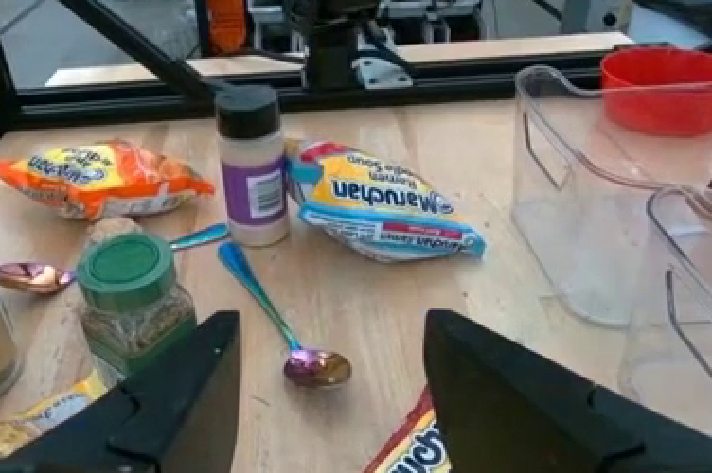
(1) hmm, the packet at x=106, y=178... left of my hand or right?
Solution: Left
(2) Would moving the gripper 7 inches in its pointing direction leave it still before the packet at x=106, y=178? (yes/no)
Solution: Yes
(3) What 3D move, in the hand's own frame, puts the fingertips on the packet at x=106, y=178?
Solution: Left by 0.134 metres / down by 0.070 metres / forward by 0.344 metres
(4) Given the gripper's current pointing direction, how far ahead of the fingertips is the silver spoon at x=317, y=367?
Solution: 0.192 metres
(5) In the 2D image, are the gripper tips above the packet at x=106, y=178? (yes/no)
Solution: No
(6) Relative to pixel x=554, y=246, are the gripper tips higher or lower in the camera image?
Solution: Lower
